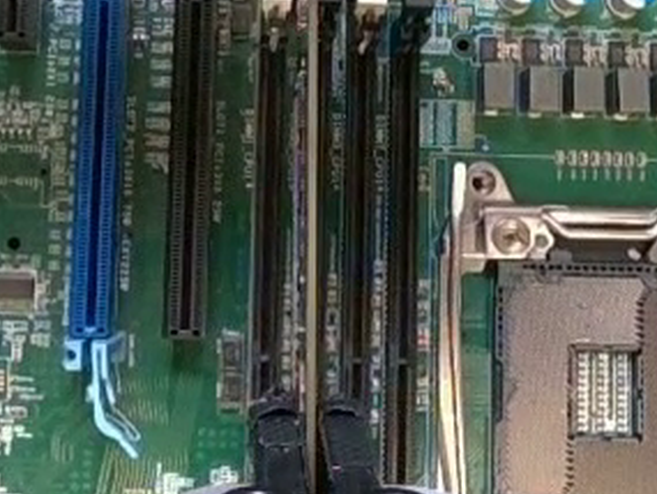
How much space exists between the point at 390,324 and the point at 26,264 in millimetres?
83

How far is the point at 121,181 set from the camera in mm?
203

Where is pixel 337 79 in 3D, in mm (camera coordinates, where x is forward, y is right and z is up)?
(208, 2, 39)

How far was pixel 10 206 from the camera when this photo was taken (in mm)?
201

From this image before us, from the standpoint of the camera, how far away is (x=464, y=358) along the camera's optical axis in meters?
0.212

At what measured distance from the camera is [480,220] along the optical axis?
0.695 feet

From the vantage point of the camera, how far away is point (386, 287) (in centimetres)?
20.8

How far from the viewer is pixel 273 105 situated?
0.205m

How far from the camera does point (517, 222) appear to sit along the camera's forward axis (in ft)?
0.687

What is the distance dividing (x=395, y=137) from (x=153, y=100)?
5.6cm

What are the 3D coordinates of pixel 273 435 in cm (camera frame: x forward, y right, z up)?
(14.5, -0.9, -2.9)

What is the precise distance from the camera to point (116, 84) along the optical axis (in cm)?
19.6

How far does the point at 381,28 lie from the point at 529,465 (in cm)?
10.4

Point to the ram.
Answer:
(312,195)

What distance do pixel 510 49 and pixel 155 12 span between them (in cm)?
8.3
